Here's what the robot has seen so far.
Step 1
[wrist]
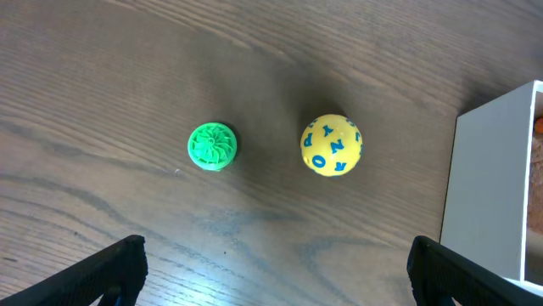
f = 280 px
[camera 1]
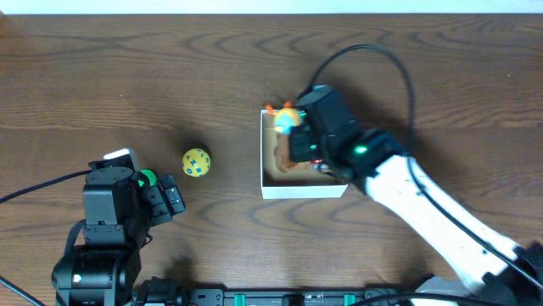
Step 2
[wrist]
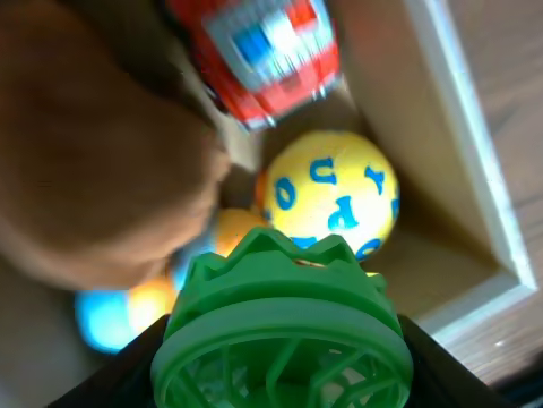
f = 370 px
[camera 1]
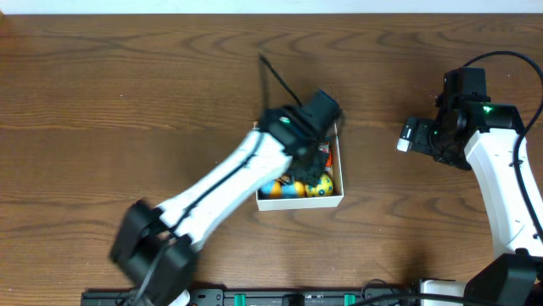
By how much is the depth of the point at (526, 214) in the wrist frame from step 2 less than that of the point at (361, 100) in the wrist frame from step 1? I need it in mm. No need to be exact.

114 mm

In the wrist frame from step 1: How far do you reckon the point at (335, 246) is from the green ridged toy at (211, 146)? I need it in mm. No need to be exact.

175 mm

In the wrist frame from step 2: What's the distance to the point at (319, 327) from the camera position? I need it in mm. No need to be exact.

60 mm

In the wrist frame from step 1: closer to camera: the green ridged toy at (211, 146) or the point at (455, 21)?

The green ridged toy at (211, 146)

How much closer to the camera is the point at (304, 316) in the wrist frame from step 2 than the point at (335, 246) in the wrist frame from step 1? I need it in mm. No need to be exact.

246 mm

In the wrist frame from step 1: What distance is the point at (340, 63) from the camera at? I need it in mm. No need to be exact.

359 mm

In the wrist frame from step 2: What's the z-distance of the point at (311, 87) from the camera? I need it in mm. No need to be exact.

149 mm

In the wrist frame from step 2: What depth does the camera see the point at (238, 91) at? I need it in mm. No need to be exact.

142 mm

